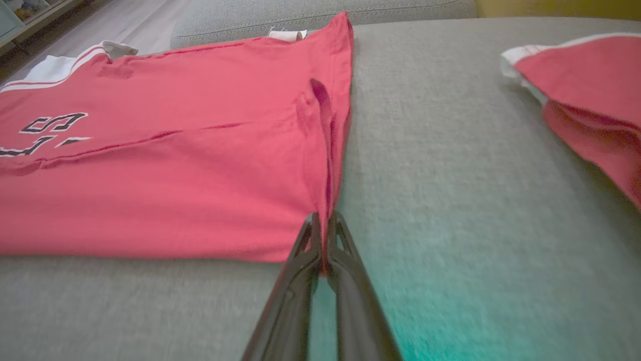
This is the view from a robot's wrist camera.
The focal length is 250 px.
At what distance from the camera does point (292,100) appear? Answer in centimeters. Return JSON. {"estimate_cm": 16.5}
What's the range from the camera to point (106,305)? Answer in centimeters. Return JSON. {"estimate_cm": 10.8}
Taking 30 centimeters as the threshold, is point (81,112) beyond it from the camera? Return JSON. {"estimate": false}
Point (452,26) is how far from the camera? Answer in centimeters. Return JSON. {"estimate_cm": 22.9}
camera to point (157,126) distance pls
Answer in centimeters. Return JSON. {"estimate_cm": 16.5}
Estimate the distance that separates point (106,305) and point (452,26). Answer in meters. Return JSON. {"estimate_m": 0.331}
